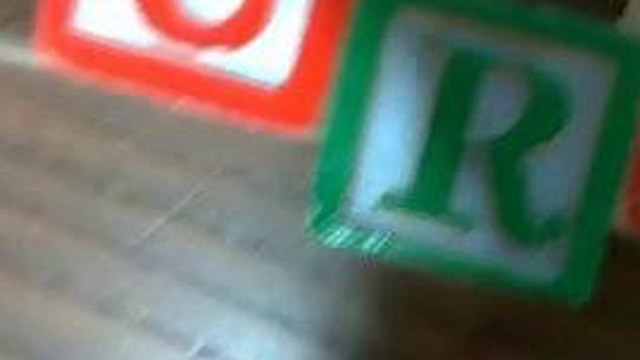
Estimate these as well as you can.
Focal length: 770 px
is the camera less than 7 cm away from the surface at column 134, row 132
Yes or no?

no

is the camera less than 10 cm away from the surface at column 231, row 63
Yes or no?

yes

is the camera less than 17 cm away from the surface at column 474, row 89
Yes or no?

yes

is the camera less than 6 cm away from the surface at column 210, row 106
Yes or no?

no

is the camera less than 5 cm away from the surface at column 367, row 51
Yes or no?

no

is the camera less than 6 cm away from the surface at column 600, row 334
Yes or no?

no

